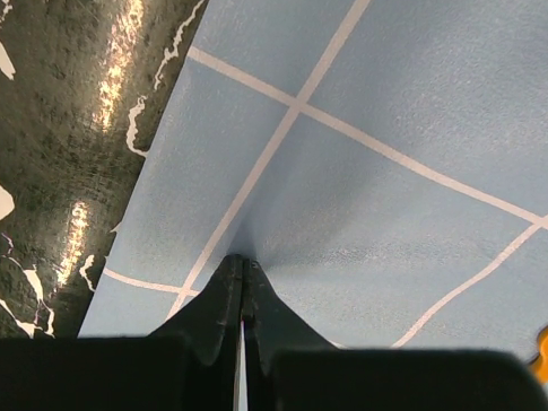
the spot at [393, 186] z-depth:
12.8cm
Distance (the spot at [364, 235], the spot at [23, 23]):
11.0cm
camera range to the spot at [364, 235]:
13.9cm
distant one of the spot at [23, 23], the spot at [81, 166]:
The spot at [81, 166]
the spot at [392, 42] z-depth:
10.3cm
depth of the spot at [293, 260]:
14.7cm
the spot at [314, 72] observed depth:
10.9cm
